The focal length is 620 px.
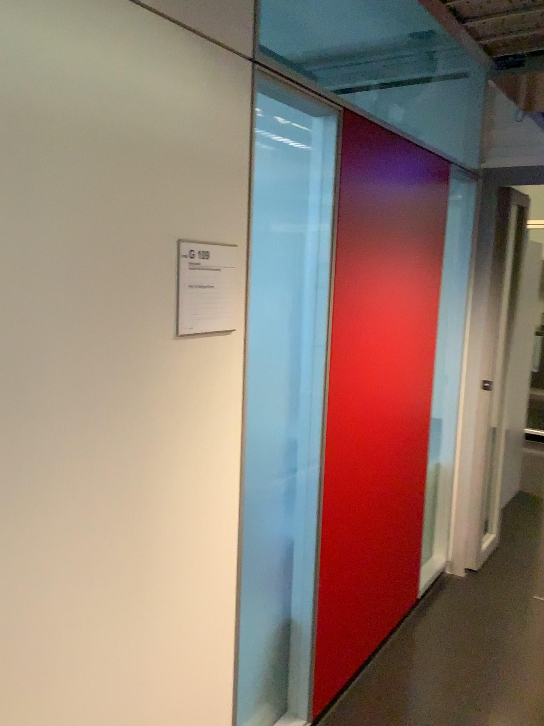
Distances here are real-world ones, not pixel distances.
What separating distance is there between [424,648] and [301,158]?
215cm

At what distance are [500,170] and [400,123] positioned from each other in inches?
24.0

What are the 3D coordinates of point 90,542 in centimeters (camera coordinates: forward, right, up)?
(125, -36, -36)

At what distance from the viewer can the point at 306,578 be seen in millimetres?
2178

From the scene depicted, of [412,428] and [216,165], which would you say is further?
[412,428]

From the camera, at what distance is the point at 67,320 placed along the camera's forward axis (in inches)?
44.7

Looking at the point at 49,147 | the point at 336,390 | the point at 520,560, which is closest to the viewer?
the point at 49,147

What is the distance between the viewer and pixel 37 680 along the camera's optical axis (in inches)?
46.3

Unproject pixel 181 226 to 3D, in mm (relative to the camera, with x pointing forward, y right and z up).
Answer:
(1359, -198, 298)

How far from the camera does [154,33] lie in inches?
48.9

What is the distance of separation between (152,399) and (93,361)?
0.19 meters

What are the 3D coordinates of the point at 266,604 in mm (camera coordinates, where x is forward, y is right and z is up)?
(1949, -18, -749)

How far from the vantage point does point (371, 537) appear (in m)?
2.53

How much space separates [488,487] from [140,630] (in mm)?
2805

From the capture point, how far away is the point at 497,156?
3077 mm

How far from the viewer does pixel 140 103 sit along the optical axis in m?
1.22

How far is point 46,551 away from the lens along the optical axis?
1.16m

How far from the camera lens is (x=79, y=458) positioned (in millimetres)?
1198

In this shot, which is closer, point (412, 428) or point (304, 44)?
point (412, 428)

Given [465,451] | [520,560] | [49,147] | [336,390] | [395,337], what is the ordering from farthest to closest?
[520,560] → [465,451] → [395,337] → [336,390] → [49,147]

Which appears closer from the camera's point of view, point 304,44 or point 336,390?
point 336,390

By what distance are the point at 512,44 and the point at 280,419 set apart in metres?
1.33

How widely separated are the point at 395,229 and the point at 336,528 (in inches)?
44.1
